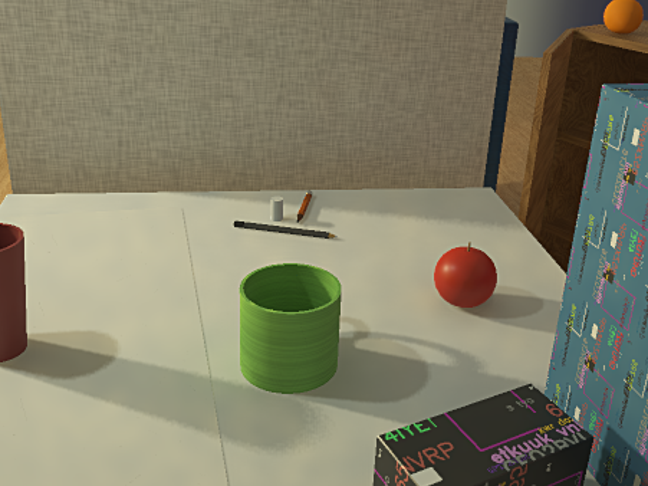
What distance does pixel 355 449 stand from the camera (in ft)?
2.014

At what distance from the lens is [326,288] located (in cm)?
71.1

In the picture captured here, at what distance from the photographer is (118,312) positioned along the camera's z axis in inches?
31.01

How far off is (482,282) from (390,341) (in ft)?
0.388

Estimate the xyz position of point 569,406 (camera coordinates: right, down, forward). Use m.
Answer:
(0.204, 0.135, 0.611)

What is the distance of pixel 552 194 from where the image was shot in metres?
1.559

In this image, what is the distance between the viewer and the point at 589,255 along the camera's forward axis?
0.562 metres

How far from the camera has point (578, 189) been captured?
162.5 cm

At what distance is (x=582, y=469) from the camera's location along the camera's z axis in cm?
52.6

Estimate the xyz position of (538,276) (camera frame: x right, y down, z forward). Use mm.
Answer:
(258, 41, 884)

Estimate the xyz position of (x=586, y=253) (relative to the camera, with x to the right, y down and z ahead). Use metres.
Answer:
(0.204, 0.009, 0.566)

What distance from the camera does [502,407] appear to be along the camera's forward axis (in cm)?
54.2

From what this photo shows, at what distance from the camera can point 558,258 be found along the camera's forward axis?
5.507 ft
